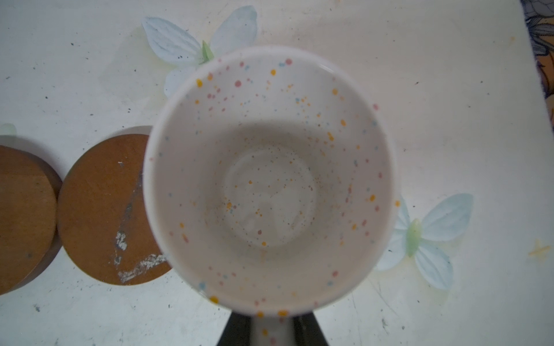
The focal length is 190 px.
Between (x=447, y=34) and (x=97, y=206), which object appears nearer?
(x=97, y=206)

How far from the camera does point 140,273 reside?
5.78 inches

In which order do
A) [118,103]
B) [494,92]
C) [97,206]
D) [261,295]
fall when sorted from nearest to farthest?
[261,295]
[97,206]
[118,103]
[494,92]

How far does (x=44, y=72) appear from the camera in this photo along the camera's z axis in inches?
6.65

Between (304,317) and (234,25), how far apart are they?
22.3 centimetres

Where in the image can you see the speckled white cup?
[270,179]

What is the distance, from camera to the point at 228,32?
7.22 inches

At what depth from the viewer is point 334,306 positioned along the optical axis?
165 millimetres

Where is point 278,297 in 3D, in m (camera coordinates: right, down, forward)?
(0.002, 0.035, 0.064)

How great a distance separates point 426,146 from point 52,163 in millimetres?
333

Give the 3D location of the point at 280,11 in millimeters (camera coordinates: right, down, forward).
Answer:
(9, -156, 189)

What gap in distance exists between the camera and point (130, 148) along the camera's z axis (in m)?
0.16

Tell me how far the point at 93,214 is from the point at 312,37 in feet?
0.78

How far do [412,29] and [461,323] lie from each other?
265 mm

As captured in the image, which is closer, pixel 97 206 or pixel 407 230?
pixel 97 206

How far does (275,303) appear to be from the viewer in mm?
61

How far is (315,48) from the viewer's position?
0.19m

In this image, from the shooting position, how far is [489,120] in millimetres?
192
